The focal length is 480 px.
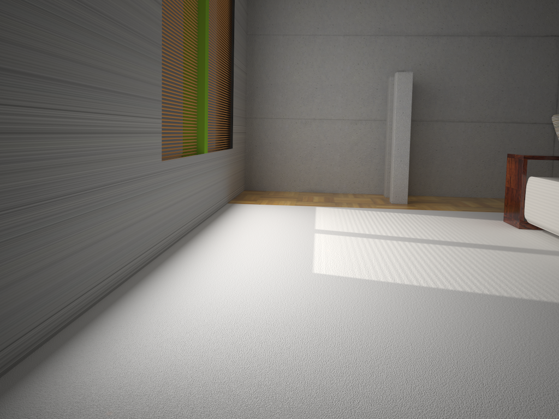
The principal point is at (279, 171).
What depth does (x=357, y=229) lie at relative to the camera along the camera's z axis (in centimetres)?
449

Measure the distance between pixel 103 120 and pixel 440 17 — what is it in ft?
18.9

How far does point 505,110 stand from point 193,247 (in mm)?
5264

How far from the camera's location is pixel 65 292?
2.13 meters

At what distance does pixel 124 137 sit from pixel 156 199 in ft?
2.28

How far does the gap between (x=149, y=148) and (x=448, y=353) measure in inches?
83.8

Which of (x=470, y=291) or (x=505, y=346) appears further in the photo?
(x=470, y=291)

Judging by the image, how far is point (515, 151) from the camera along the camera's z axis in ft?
22.7

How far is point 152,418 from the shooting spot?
1.49 meters

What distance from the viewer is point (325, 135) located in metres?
7.14

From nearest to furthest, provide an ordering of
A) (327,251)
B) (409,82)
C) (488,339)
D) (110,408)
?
1. (110,408)
2. (488,339)
3. (327,251)
4. (409,82)

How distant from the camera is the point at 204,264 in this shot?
10.5 feet

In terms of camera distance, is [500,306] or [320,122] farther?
[320,122]

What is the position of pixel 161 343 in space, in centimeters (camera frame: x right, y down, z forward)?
(-49, 72, 201)

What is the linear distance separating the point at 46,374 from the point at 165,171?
1900 millimetres

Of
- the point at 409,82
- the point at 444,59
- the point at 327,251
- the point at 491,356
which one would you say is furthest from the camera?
the point at 444,59

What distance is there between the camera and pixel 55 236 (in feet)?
6.71

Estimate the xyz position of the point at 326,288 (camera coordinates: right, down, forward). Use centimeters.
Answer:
(27, 68, 276)

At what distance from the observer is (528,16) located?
22.2 feet

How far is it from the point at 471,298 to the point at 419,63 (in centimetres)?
495

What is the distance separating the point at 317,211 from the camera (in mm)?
5440

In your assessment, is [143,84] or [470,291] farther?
[143,84]

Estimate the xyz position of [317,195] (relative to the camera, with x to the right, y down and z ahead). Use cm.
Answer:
(55, 35, 692)
